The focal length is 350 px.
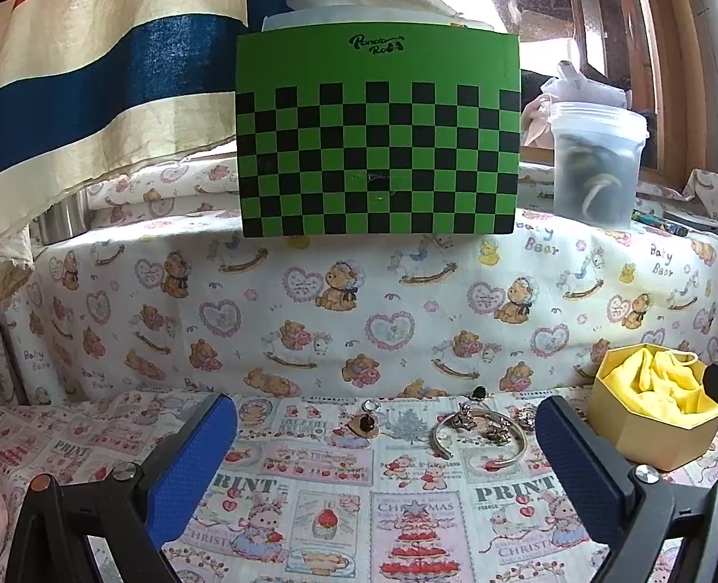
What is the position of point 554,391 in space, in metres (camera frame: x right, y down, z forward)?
(0.168, 0.087, 0.264)

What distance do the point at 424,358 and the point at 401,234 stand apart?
10.0 cm

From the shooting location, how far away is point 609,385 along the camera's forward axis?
224mm

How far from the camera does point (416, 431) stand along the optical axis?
241 millimetres

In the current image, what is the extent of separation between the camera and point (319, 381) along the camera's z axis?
10.83 inches

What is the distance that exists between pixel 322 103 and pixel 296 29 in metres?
0.05

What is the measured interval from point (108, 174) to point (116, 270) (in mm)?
82

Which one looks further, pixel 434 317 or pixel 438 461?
pixel 434 317

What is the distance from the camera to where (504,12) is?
1086 mm

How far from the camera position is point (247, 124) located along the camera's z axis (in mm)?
186

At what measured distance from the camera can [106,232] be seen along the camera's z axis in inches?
11.16

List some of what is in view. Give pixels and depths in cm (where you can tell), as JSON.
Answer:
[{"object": "green checkered tissue box", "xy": [378, 141], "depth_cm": 18.8}, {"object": "lidded plastic tub", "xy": [598, 167], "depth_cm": 22.3}, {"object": "silver charm bangle", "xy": [478, 435]}, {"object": "tan card", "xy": [364, 423], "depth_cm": 24.5}, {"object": "striped cloth", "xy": [70, 55]}, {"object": "gold octagonal box", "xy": [651, 442], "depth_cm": 15.9}]

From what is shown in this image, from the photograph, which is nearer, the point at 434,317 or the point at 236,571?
the point at 236,571

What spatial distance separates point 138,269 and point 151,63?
0.16 meters

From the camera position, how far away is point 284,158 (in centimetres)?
19.4

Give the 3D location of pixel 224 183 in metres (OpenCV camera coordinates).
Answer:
(-0.138, -0.109, 0.330)

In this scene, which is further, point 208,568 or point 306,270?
point 306,270

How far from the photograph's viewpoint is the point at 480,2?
1098 millimetres
